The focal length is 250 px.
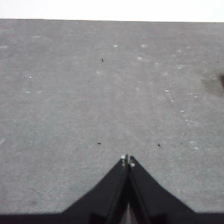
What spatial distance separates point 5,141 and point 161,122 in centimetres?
19.5

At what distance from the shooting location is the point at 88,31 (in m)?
0.638

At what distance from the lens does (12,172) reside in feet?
0.879

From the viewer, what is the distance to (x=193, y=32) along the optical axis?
646 millimetres

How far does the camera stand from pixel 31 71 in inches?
17.96

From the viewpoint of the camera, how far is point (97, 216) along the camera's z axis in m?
0.065

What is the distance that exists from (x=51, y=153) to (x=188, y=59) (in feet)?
1.155

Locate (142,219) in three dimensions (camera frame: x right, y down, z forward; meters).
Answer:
(0.010, 0.037, 0.085)

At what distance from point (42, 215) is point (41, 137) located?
10.36 inches

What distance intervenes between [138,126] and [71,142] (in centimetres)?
8.9

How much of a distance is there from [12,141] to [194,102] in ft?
0.847

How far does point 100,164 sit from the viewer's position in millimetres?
276

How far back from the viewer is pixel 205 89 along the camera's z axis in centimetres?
41.0

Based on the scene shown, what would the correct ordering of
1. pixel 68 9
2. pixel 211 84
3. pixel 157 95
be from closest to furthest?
pixel 157 95 → pixel 211 84 → pixel 68 9

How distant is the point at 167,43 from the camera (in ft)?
1.915

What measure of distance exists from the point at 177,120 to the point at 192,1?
0.484 m

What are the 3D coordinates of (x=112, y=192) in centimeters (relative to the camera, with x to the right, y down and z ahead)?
(0.0, 2.9, 9.3)

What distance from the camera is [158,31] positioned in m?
0.650

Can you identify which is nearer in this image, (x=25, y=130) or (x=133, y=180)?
(x=133, y=180)

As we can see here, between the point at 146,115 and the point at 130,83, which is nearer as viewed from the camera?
the point at 146,115

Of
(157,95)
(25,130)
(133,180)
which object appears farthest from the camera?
(157,95)

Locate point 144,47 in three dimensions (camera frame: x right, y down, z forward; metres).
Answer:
(0.072, -0.142, 0.556)

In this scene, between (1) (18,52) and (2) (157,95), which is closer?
(2) (157,95)
